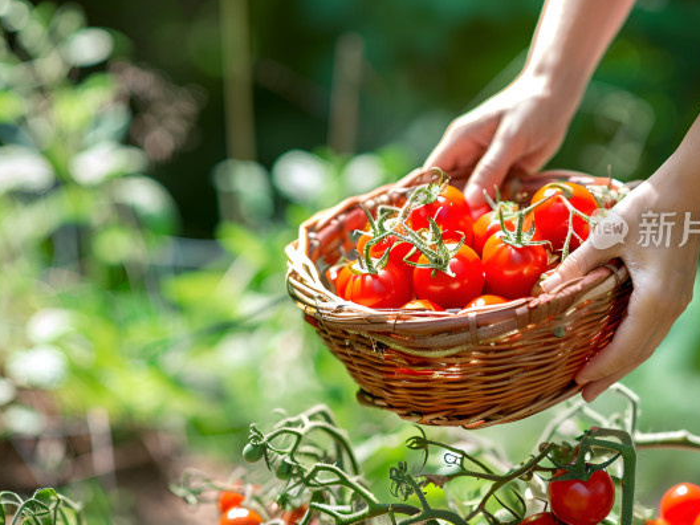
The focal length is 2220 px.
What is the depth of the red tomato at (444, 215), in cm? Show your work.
Endpoints: (407, 219), (474, 219)
Actual size ≈ 5.2 cm
Size in the image = 474 − 407 = 67 px
Depth = focal length × actual size ÷ size in the image = 2220 × 5.2 ÷ 67 = 172.3 cm
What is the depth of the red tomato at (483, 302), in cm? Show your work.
Endpoints: (462, 308), (508, 300)
Actual size ≈ 3.4 cm
Size in the image = √((508 − 462)² + (308 − 300)²) = 47 px
Depth = focal length × actual size ÷ size in the image = 2220 × 3.4 ÷ 47 = 160.6 cm
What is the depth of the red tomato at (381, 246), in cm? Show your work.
Endpoints: (358, 238), (410, 253)
Actual size ≈ 4.1 cm
Size in the image = √((410 − 358)² + (253 − 238)²) = 54 px
Depth = focal length × actual size ÷ size in the image = 2220 × 4.1 ÷ 54 = 168.6 cm
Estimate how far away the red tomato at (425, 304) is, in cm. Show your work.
Endpoints: (401, 307), (444, 310)
Actual size ≈ 3.1 cm
Size in the image = √((444 − 401)² + (310 − 307)²) = 43 px
Depth = focal length × actual size ÷ size in the image = 2220 × 3.1 ÷ 43 = 160.0 cm
